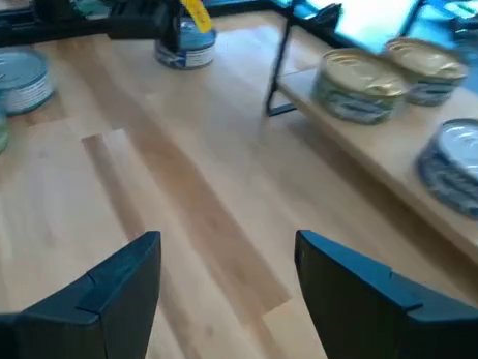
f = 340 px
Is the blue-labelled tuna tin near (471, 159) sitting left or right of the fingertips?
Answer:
right
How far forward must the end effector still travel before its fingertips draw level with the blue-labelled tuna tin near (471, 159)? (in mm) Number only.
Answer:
137
